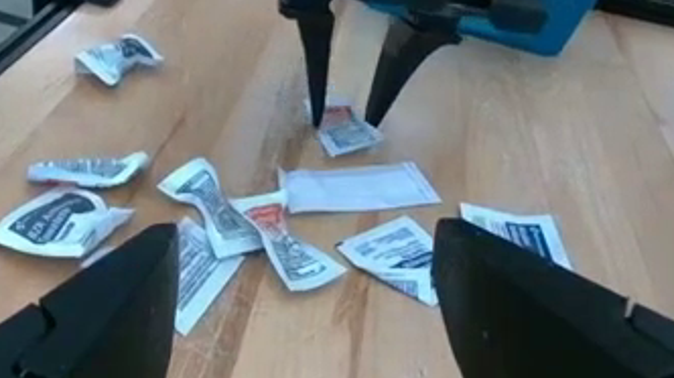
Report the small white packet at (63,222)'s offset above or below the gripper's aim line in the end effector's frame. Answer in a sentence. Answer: The gripper should go 85 millimetres down.
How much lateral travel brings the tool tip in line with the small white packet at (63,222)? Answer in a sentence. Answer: It comes to 90 millimetres to the left.
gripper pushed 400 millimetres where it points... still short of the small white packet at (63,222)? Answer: no
